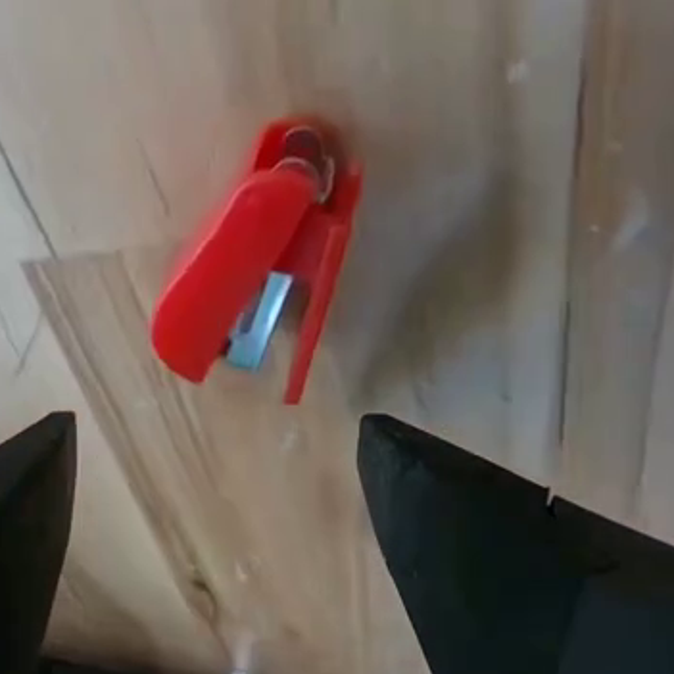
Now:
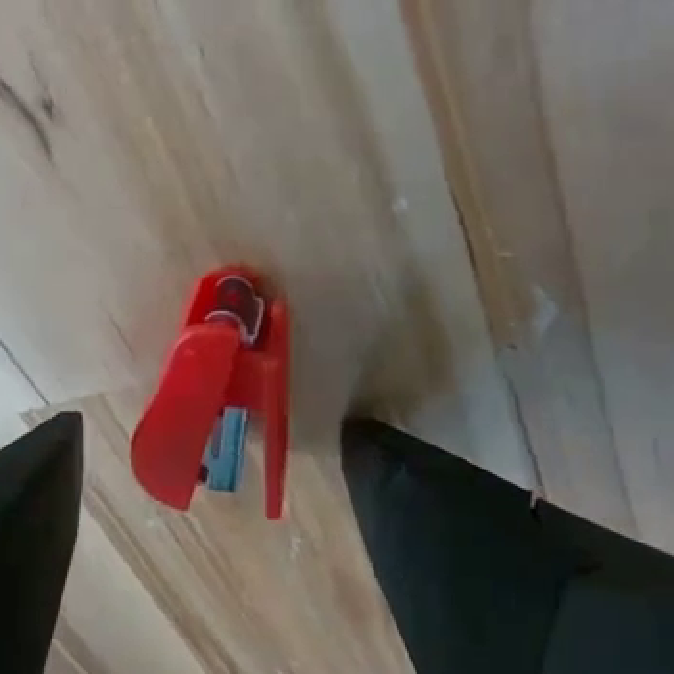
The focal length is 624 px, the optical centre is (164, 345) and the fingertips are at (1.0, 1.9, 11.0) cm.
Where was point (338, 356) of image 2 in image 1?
[400, 235]
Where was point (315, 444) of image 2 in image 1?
[341, 339]
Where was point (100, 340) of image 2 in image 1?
[132, 187]
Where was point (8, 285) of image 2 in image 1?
[38, 111]
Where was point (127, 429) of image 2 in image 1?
[139, 293]
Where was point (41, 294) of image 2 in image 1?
[74, 128]
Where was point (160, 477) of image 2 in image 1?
[179, 344]
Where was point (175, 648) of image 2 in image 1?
[138, 530]
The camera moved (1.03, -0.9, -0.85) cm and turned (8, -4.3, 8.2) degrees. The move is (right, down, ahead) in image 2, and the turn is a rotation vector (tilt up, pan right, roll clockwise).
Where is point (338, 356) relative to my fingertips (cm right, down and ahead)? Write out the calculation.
Match in image 1: (400, 235)
Lens distortion: small
Corrected for the turn = (400, 235) rotated by (-8, 4.3, -8.2) degrees = (438, 285)
Disparity in x = 438 - 338 = 100 px
Pixels from centre = 438 - 164 = 274 px
Depth = (focal length * move right - pixels from centre * move ahead) / disparity = (624 * 1.03 - 274 * (-0.85)) / 100 = (642.72 - (-232.9)) / 100 = 875.62 / 100 = 8.8 cm
Right of the camera = (x - centre x) * depth / focal length = (338 - 164) * 8.8 / 624 = 2.5 cm
Down from the camera = (y - centre y) * depth / focal length = (356 - 345) * 8.8 / 624 = 0.2 cm
From the fingertips = (right, down, depth) - fingertips = (2.5, 0.2, 8.8) - (1.0, 1.9, 11.0) = (1.5, -1.7, -2.2) cm
Would the fingertips close on that exact spot? no
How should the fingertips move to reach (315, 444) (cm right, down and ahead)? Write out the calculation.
Match in image 1: (341, 339)
Lens distortion: small
Corrected for the turn = (341, 339) rotated by (-8, 4.3, -8.2) degrees = (397, 398)
Disparity in x = 397 - 315 = 82 px
Pixels from centre = 397 - 164 = 233 px
Depth = (focal length * move right - pixels from centre * move ahead) / disparity = (624 * 1.03 - 233 * (-0.85)) / 82 = (642.72 - (-198.05)) / 82 = 840.77 / 82 = 10.3 cm
Right of the camera = (x - centre x) * depth / focal length = (315 - 164) * 10.3 / 624 = 2.5 cm
Down from the camera = (y - centre y) * depth / focal length = (444 - 345) * 10.3 / 624 = 1.6 cm
From the fingertips = (right, down, depth) - fingertips = (2.5, 1.6, 10.3) - (1.0, 1.9, 11.0) = (1.5, -0.3, -0.7) cm
Would the fingertips close on that exact spot? yes
